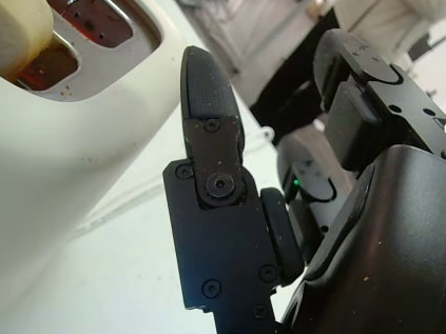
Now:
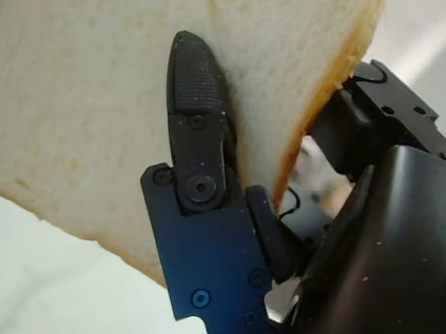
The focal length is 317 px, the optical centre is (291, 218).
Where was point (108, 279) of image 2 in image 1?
hidden
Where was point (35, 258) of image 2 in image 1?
hidden
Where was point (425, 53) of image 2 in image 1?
out of view
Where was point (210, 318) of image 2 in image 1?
on the gripper
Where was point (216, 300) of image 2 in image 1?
on the gripper
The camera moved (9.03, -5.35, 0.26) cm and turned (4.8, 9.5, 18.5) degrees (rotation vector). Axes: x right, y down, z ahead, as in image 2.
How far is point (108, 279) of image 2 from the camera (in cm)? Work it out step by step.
In image 1: hidden, so can't triangulate
Depth ≈ 38.8 cm
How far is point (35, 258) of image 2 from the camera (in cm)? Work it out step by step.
In image 1: hidden, so can't triangulate
Depth ≈ 34.6 cm
